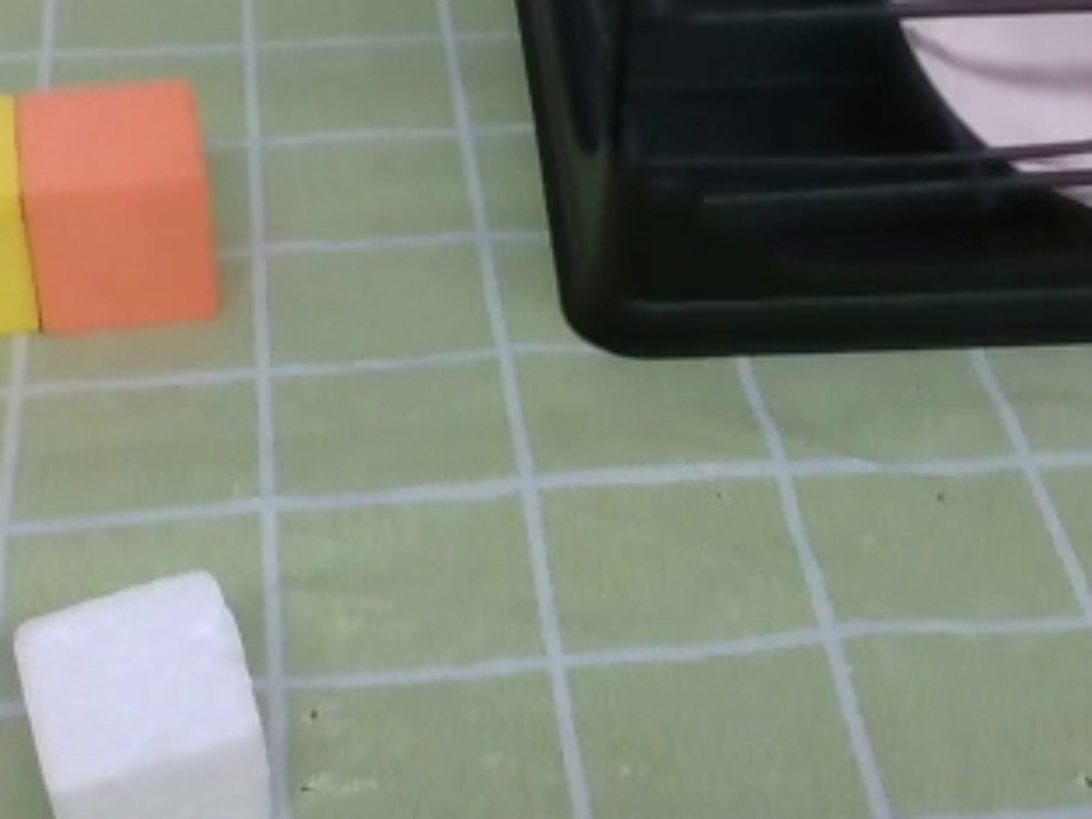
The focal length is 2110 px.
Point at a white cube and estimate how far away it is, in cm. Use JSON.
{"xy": [145, 719], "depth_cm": 33.4}
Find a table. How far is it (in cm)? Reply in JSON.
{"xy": [820, 638], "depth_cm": 38.8}
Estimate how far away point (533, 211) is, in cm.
48.8
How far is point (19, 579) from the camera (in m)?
0.395
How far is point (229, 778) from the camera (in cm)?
33.8
